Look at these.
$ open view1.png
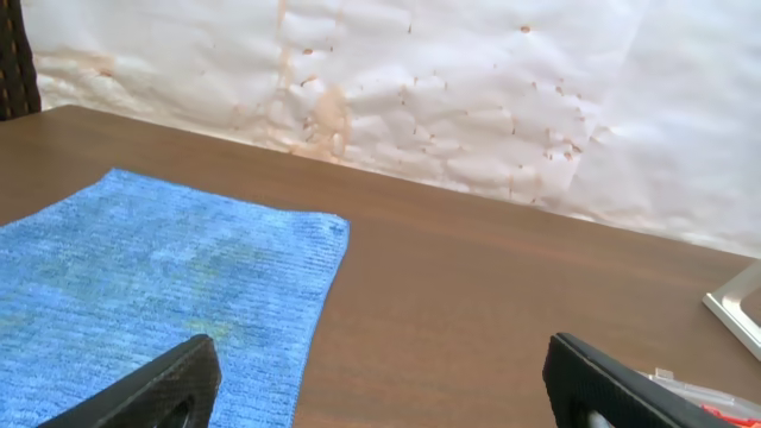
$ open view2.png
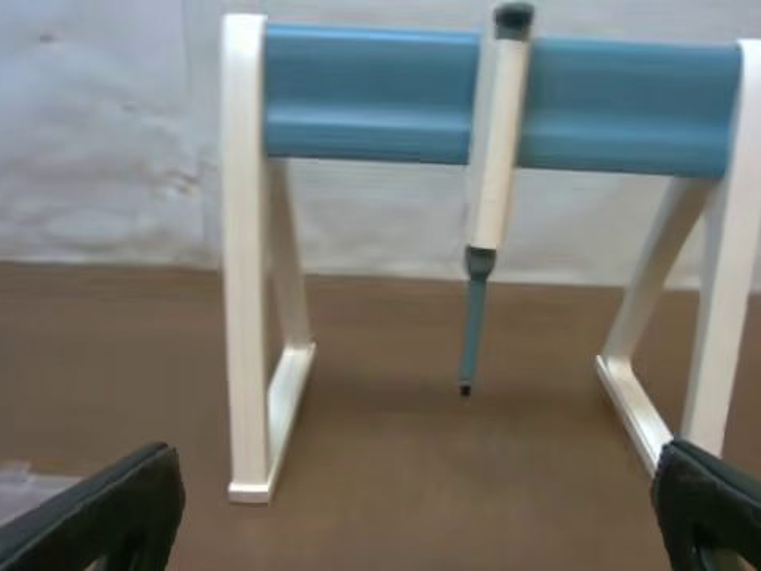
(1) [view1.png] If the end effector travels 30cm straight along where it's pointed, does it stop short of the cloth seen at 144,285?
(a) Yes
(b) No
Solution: b
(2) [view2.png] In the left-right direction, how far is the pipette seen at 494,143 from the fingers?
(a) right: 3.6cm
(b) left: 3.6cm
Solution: a
